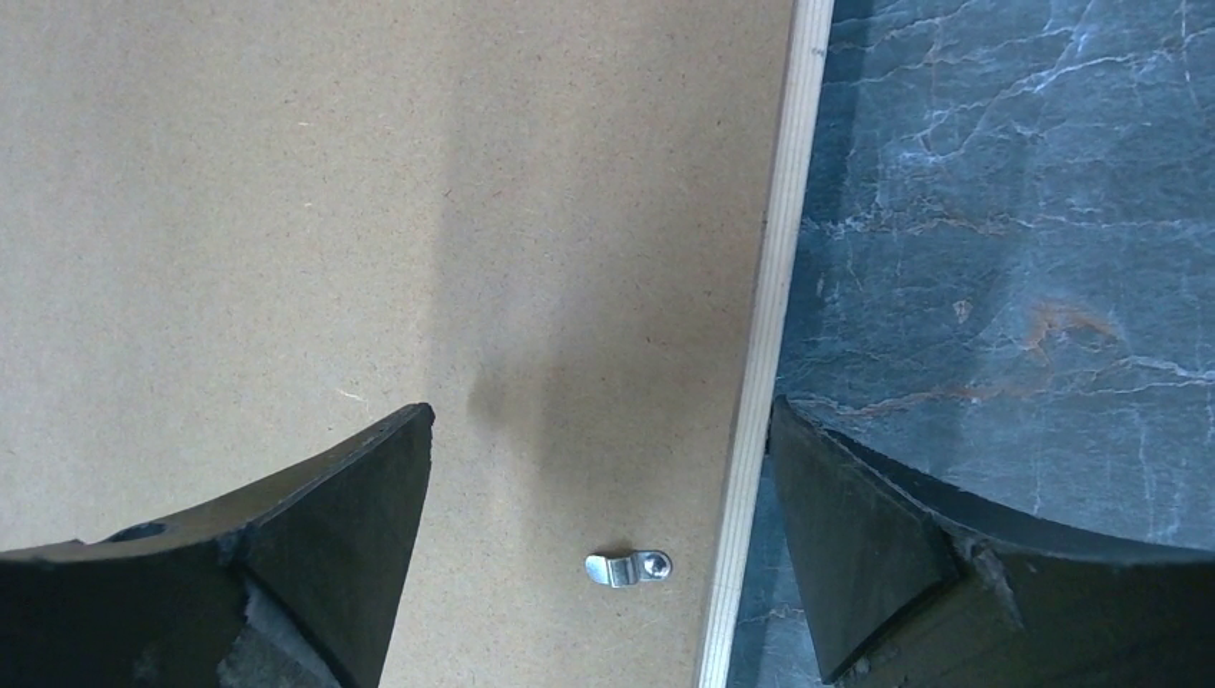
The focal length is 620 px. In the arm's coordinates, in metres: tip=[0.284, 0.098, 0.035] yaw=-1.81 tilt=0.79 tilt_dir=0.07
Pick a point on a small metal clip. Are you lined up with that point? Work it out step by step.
Small metal clip: at (644, 566)
Where the gripper would land, going straight down: (616, 400)
Offset right in the image ≈ 0.009 m
Offset up in the image ≈ -0.045 m
Image right, in the arm's axes = (cos(yaw), sin(yaw)) = (cos(-1.81), sin(-1.81)) = (-0.237, -0.972)
Image up, in the arm's axes = (-sin(yaw), cos(yaw)) = (0.972, -0.237)
Move = offset right * image right + offset up * image up = 0.009 * (-0.237, -0.972) + (-0.045) * (0.972, -0.237) = (-0.046, 0.002) m
New position = tip + move = (0.284, 0.098) + (-0.046, 0.002) = (0.238, 0.100) m
Length of the move = sqrt((-0.046)^2 + 0.002^2) = 0.046 m
Lined up (within 0.02 m)? 0.046 >= 0.02, so no
